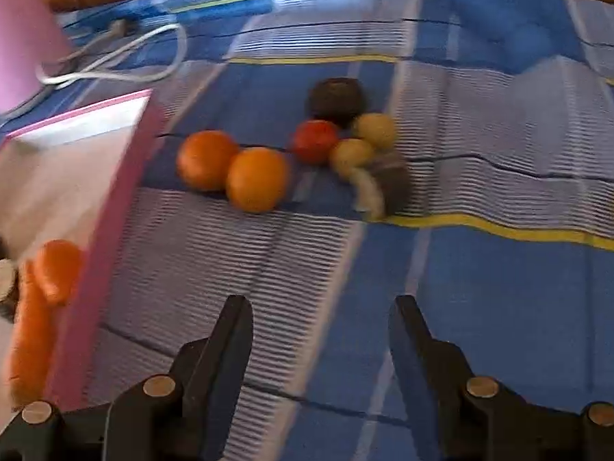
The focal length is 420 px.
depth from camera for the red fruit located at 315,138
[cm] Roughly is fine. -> Its depth is about 26cm.
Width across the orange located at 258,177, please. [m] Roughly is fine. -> I'd estimate 0.04m.
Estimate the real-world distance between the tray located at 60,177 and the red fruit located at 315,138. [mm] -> Somewhere around 229mm.
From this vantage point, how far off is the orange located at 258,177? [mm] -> It's about 239mm away.
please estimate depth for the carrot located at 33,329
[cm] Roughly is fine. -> 19cm or so.
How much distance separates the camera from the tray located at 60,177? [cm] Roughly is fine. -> Looks like 31cm.
